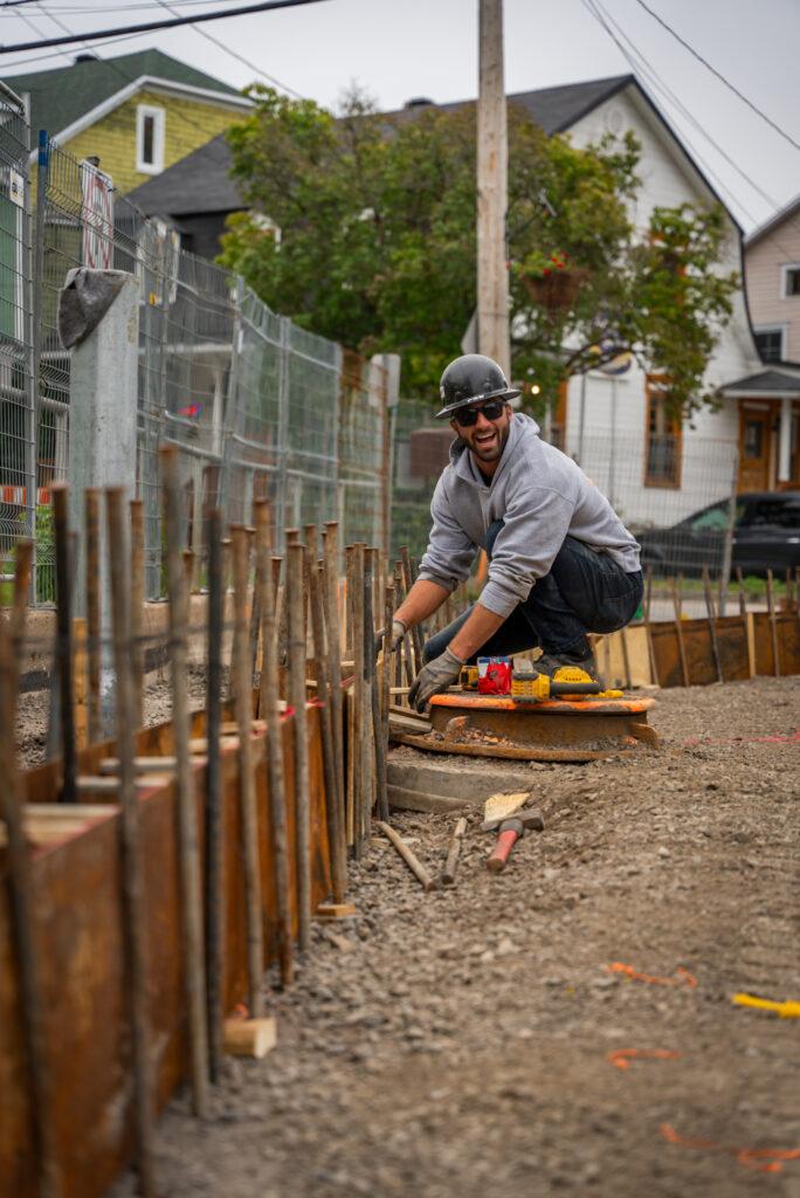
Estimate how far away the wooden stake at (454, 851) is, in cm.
451.2
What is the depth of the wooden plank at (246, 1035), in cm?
279.1
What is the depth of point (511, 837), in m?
4.656
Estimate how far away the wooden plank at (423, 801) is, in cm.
538.3
